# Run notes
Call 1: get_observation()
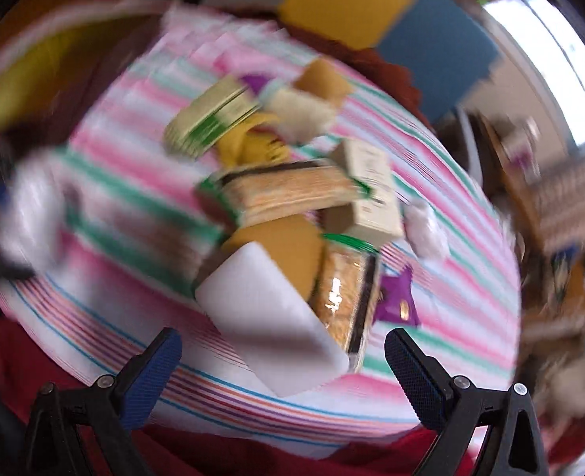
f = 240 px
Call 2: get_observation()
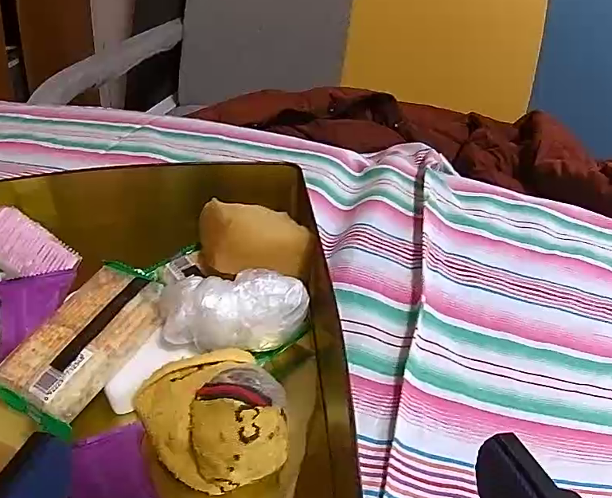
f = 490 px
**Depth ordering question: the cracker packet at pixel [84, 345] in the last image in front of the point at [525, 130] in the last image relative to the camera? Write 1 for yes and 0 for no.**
1

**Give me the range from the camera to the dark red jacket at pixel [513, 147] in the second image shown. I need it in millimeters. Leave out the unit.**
738

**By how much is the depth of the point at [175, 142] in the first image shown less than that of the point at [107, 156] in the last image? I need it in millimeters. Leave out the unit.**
293

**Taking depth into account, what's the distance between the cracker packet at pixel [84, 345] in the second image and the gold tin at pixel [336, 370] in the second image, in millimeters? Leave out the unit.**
123

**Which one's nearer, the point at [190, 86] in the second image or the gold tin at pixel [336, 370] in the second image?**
gold tin at pixel [336, 370] in the second image

